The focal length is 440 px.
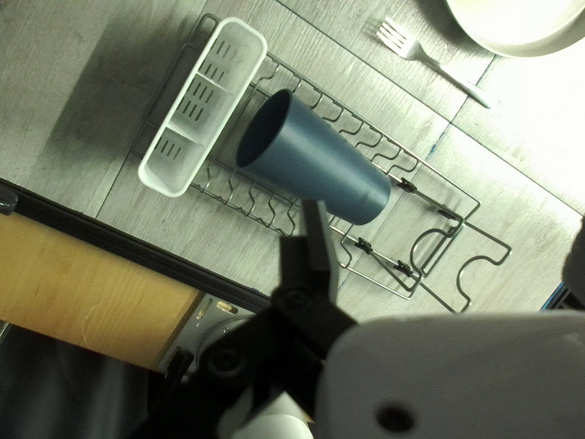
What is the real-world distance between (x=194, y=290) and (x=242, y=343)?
44.3cm

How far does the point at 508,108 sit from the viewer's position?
0.543m

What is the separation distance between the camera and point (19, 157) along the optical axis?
16.83 inches

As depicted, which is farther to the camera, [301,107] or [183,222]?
[183,222]

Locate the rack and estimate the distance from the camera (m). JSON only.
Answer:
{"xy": [474, 204], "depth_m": 0.578}

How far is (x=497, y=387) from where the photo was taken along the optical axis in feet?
0.228

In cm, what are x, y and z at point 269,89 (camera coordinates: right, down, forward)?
(-2.4, -13.8, 46.6)

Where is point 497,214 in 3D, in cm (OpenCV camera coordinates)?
(27.0, -0.7, 59.1)

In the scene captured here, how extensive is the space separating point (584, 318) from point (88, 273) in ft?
1.629

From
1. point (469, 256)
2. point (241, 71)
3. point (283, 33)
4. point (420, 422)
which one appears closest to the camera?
point (420, 422)

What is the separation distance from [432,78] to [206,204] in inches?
11.56

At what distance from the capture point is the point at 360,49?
0.476 meters

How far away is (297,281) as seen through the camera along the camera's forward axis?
114 mm

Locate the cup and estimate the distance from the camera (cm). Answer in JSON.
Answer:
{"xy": [322, 163], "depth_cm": 41.0}

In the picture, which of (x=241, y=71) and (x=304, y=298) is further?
(x=241, y=71)

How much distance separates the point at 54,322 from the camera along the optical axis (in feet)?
1.629

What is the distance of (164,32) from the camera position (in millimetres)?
423

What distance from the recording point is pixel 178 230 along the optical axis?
0.494m

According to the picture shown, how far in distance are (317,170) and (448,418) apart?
0.353 meters
